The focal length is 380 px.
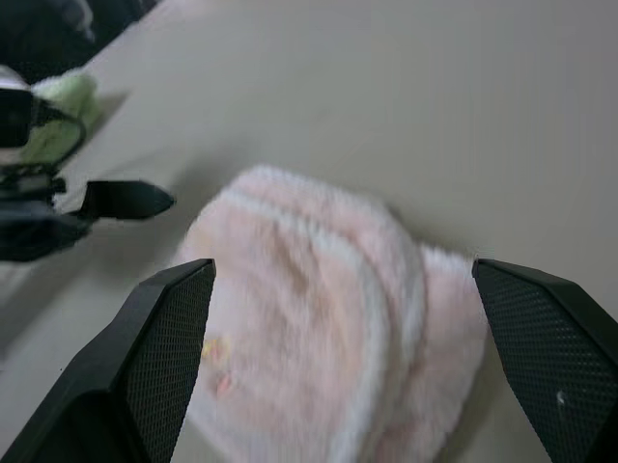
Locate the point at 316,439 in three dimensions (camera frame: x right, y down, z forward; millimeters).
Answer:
(4, 84, 154)

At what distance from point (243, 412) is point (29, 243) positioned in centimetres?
16.7

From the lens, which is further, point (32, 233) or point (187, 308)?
point (32, 233)

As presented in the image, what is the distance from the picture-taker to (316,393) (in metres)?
0.164

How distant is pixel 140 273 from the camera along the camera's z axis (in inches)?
10.07

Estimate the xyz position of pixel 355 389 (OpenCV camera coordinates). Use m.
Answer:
(0.020, 0.065, 0.158)

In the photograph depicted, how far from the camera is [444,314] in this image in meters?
0.161

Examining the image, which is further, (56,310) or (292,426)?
(56,310)

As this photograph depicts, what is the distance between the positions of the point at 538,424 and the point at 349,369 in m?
0.095

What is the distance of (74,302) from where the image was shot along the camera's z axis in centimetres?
26.5

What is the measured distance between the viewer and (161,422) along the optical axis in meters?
0.066

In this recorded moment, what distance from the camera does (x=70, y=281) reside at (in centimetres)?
27.9

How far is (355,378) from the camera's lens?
6.29 inches

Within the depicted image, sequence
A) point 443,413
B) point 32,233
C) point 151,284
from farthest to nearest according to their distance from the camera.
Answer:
1. point 32,233
2. point 443,413
3. point 151,284

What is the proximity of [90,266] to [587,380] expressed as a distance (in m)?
0.301

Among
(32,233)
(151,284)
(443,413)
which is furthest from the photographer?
(32,233)

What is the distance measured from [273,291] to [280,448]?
2.88 inches

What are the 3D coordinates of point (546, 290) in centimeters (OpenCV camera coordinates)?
(4.6, 1.1, 7.4)

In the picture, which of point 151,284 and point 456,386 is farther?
point 456,386

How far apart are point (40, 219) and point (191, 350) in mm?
195

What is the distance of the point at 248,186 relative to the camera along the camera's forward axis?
254 millimetres

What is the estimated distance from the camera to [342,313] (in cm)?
17.8

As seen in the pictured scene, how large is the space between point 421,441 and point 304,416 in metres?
0.048
